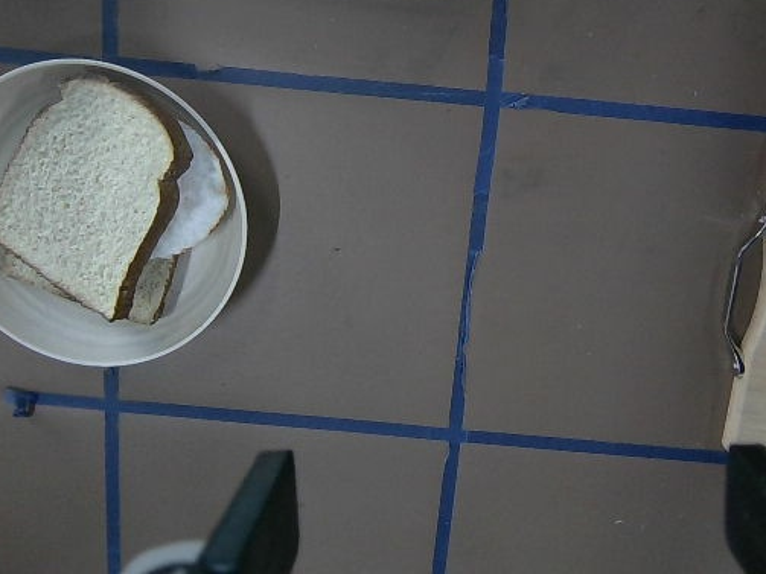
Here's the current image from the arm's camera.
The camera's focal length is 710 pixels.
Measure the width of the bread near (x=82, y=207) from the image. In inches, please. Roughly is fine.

roughly 4in

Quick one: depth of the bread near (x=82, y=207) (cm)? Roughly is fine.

roughly 43cm

